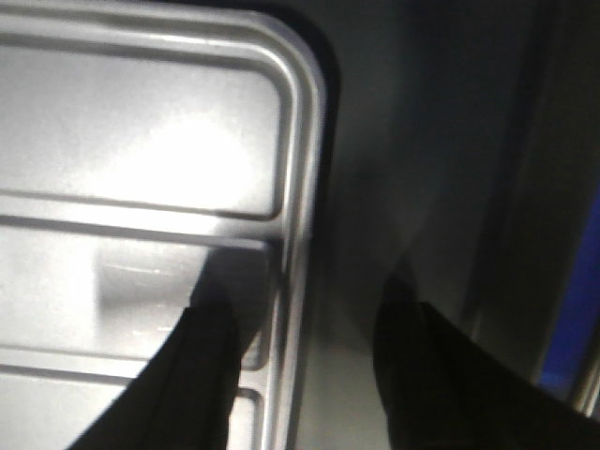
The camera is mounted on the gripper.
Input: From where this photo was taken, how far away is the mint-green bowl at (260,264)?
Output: I can't see the mint-green bowl here.
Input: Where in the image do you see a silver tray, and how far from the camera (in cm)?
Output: (142,140), 10.4 cm
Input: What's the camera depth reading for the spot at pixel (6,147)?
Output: about 10.5 cm
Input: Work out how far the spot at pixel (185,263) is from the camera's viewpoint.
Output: about 11.3 cm
